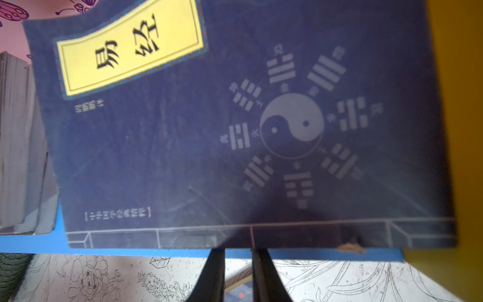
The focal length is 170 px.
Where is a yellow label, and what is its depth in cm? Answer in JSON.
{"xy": [156, 34], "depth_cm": 8.5}
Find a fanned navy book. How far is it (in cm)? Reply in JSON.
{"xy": [244, 124], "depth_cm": 7.3}
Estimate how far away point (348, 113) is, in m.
0.060
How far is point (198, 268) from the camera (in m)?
0.260
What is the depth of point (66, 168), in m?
0.103
